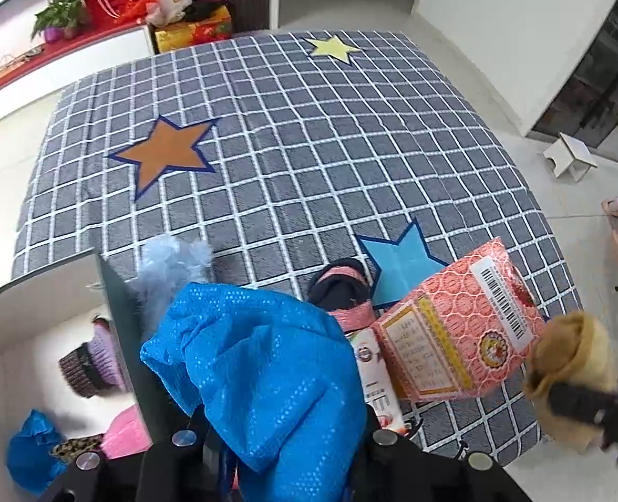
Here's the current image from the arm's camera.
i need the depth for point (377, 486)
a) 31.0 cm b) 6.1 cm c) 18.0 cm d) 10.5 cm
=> b) 6.1 cm
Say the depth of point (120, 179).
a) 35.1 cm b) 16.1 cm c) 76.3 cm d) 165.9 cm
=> a) 35.1 cm
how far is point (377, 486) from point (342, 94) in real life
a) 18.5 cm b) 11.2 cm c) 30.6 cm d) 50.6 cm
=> d) 50.6 cm
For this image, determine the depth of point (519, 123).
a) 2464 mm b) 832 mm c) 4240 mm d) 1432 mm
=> d) 1432 mm
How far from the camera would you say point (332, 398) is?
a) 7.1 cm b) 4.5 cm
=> a) 7.1 cm
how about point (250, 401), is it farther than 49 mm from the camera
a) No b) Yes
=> b) Yes
